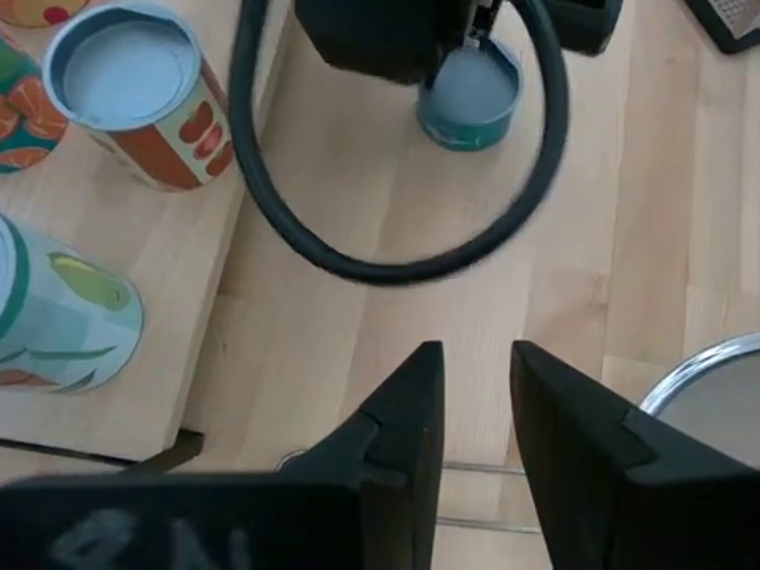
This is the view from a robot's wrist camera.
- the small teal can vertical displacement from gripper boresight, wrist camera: Up by 2 inches.
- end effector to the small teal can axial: 9 inches.
